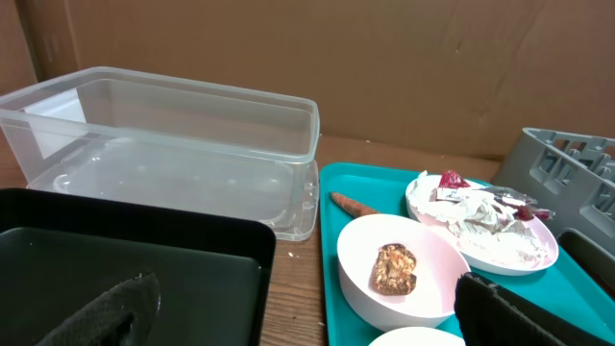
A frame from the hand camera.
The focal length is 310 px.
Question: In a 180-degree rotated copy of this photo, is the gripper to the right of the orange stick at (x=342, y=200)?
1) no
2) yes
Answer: 2)

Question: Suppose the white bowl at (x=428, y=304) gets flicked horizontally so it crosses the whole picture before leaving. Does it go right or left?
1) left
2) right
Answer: 1)

